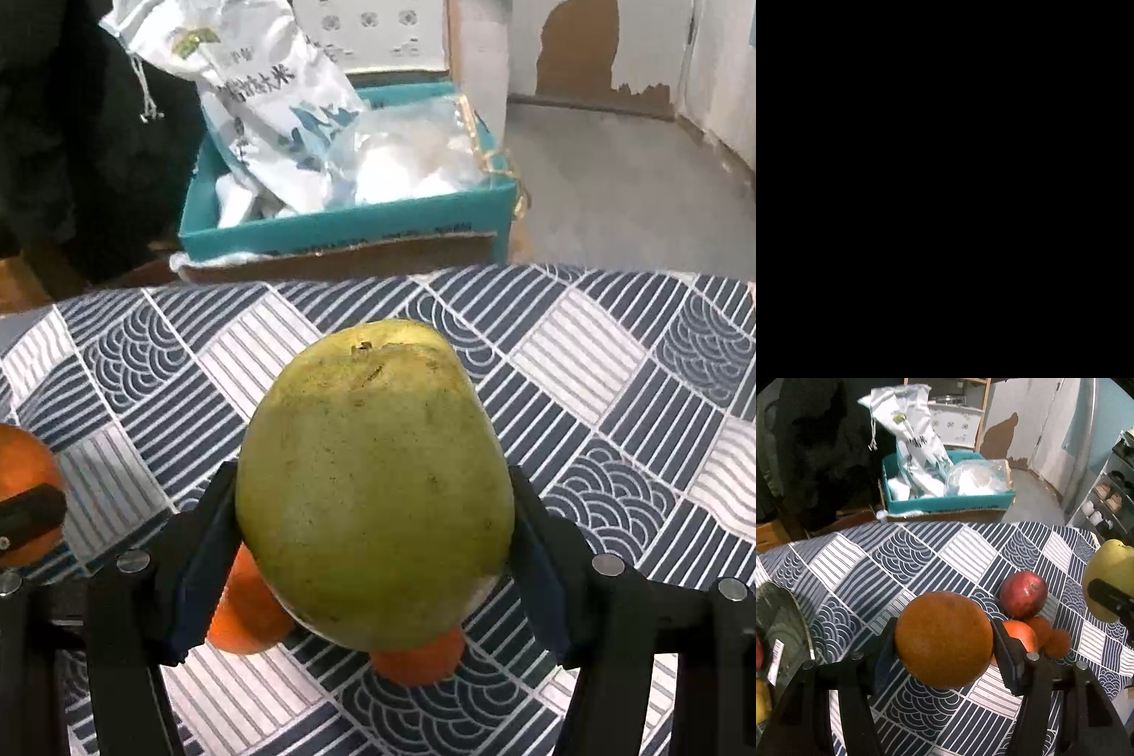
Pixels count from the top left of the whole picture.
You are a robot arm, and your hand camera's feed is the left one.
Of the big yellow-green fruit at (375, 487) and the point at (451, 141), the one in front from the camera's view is the big yellow-green fruit at (375, 487).
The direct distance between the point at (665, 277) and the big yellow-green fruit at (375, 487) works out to 32 cm.
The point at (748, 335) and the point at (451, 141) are 33 cm apart.
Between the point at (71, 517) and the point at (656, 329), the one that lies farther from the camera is the point at (656, 329).
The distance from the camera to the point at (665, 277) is 29 cm.
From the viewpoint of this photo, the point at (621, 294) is 29 cm away.
